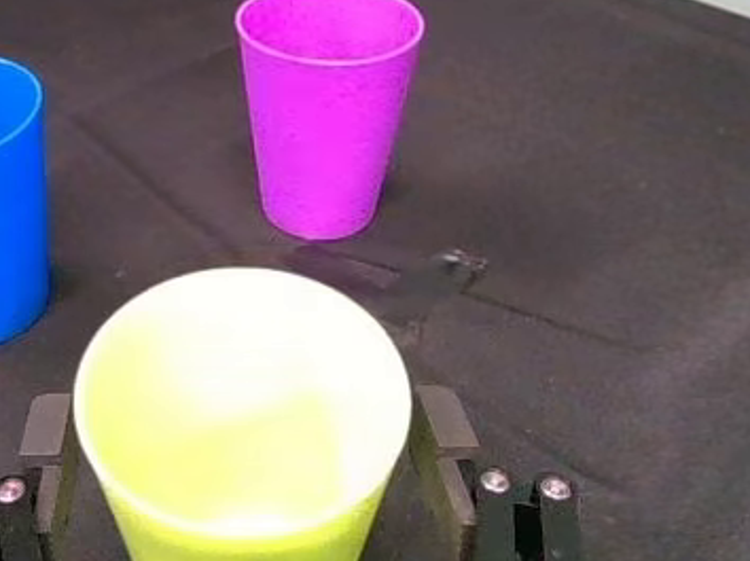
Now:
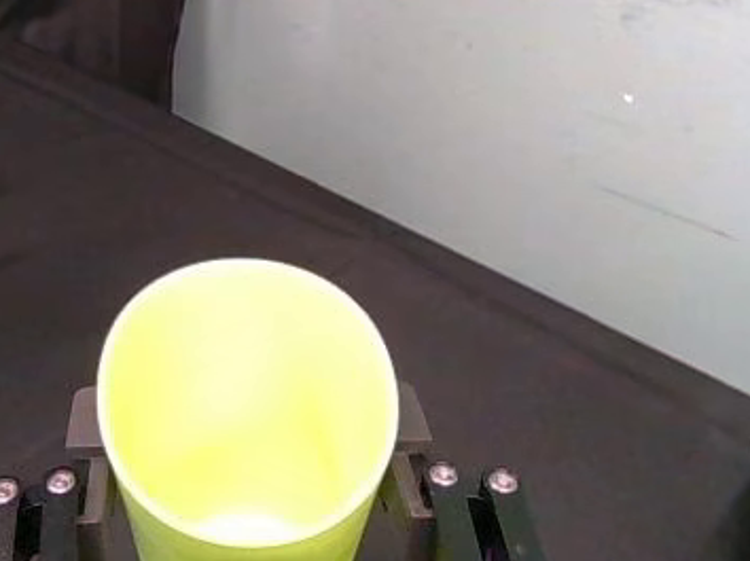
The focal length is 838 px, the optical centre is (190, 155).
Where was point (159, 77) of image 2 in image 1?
out of view
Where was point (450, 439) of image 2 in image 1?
[536, 88]
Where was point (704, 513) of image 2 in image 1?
out of view
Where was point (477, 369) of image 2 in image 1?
[570, 38]
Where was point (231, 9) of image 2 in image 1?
out of view
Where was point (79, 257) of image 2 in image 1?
out of view
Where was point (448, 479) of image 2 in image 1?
on the gripper
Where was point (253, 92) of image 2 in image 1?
out of view
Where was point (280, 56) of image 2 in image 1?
out of view
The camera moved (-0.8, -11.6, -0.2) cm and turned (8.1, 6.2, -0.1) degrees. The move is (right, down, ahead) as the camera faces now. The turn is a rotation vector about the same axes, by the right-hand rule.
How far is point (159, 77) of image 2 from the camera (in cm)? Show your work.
In image 1: out of view, so can't triangulate
Depth: about 99.5 cm
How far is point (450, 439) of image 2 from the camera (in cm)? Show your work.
In image 1: (536, 88)
Lens distortion: small
With the camera's turn undone = (536, 88) rotated by (-8.1, -6.2, 0.1) degrees = (434, 208)
Parallax in y = 208 - 439 = -231 px
Pixels from centre = 208 - 155 = 53 px
Depth = (focal length * move down - pixels from centre * move ahead) / parallax = (838 * (-11.6) - 53 * (-0.2)) / (-231) = (-9720.8 - (-10.6)) / (-231) = -9710.2 / (-231) = 42.0 cm
